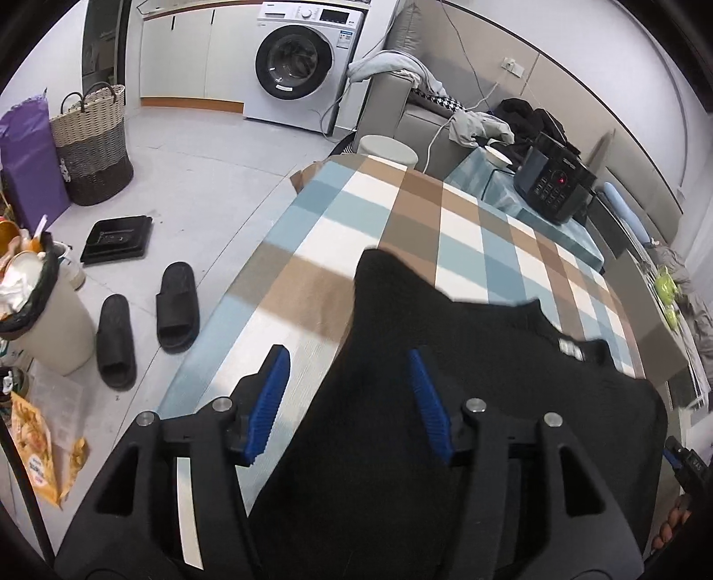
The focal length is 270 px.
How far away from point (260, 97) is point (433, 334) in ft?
6.486

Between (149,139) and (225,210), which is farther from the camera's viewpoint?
(149,139)

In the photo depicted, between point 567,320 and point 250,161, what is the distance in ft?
5.028

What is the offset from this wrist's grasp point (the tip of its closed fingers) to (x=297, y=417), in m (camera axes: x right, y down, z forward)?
(-0.035, 0.059, 0.045)

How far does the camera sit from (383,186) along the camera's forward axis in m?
0.399

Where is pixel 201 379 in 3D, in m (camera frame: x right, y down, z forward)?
(-0.106, 0.069, 0.172)

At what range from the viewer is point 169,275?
2.488ft

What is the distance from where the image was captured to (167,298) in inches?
27.40

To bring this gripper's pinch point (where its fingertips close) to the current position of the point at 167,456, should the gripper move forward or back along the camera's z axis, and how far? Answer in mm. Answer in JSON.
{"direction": "back", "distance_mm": 74}

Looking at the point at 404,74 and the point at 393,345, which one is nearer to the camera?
the point at 393,345

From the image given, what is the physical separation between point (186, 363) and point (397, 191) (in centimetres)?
36.0

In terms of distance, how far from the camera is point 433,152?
129.6 cm

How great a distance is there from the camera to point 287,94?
137.5 centimetres

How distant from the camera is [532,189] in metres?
0.790

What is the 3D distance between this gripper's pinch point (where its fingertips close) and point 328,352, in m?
0.087

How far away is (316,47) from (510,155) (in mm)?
1203

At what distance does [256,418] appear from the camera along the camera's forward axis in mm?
73

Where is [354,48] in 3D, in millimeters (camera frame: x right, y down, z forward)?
(41, -1379, 1179)

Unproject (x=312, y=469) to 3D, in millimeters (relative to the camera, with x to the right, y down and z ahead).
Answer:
(-21, 110, 136)

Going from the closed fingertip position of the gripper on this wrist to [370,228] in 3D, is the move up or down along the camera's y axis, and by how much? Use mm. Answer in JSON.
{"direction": "up", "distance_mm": 101}

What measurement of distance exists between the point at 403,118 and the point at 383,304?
4.464 feet

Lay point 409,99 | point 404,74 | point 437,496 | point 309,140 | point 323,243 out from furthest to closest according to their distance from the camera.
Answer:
point 309,140, point 409,99, point 404,74, point 323,243, point 437,496

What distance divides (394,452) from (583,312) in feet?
1.411

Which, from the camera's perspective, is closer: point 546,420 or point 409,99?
point 546,420

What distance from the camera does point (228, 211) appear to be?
3.502ft

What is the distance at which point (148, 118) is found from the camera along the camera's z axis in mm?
1537

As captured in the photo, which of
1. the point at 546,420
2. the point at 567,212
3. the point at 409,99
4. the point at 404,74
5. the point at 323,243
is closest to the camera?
the point at 546,420
